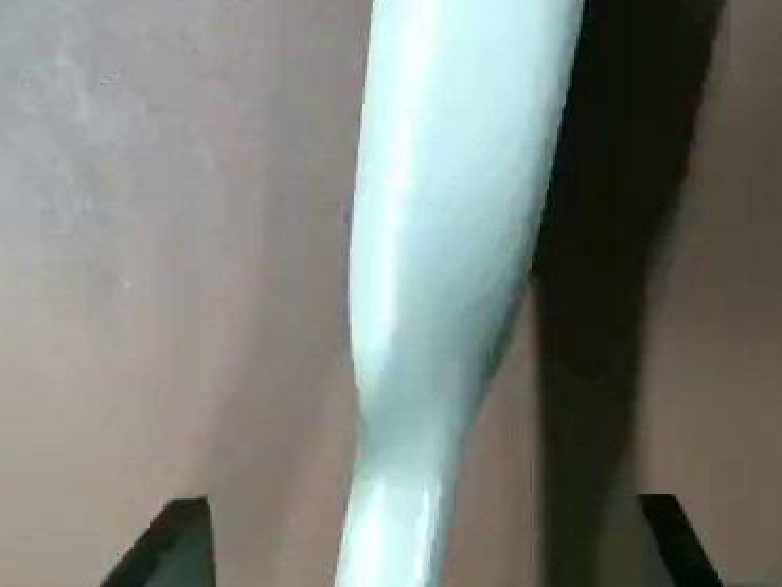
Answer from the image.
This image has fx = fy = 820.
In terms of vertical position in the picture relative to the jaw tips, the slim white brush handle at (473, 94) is further up.
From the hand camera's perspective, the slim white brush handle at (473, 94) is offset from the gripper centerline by 78 millimetres up.
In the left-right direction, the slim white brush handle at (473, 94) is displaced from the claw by 8 millimetres to the right.
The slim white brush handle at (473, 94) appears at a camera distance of 140 millimetres.
